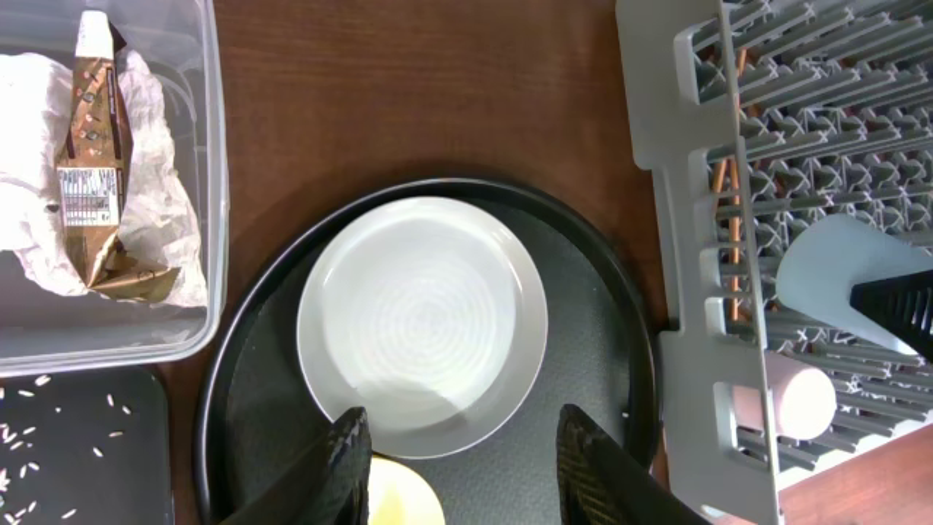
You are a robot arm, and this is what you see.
The three-part move needed to put the fingertips on the napkin at pixel (31, 161) is 22.6 cm to the left, 1.3 cm up and 17.0 cm forward.
